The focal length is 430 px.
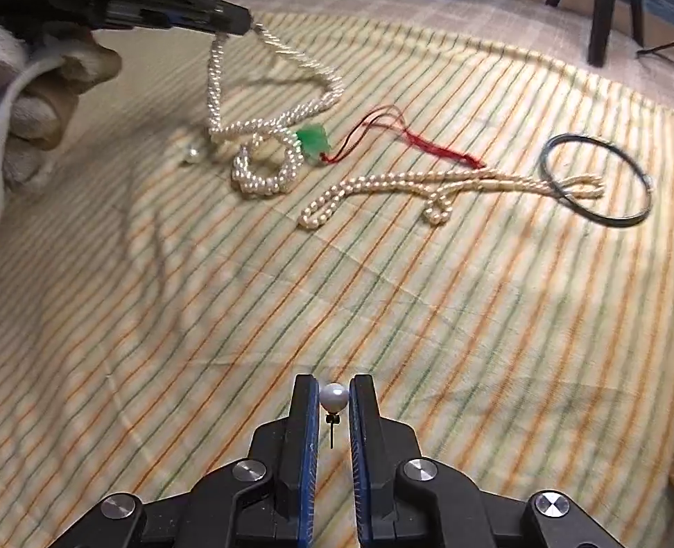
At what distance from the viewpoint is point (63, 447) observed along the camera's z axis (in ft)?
0.488

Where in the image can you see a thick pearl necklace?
[272, 121]

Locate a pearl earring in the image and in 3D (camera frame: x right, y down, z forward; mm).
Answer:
[334, 395], at (-1, 34, 117)

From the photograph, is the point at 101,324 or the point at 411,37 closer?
the point at 101,324

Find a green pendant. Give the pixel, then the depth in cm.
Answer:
(313, 140), 23.2 cm

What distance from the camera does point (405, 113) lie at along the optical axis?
238 millimetres

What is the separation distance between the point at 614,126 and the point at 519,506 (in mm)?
253

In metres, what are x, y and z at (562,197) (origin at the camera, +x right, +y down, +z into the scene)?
(0.114, -0.039, 0.192)

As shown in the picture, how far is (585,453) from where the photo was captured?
0.418ft

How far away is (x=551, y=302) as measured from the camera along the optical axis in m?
0.162

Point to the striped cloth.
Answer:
(411, 302)

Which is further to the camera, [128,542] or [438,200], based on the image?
[438,200]

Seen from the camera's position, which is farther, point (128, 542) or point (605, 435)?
point (605, 435)

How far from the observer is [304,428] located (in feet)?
0.291

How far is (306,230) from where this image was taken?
0.196 meters

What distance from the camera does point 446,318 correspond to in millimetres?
164

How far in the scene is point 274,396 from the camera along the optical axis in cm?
15.4

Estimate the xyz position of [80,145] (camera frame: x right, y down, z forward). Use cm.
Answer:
(-18.9, -9.5, 26.4)

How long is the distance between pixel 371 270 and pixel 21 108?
0.167m

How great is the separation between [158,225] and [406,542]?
0.195 meters

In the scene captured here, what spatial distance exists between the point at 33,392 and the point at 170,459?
88mm
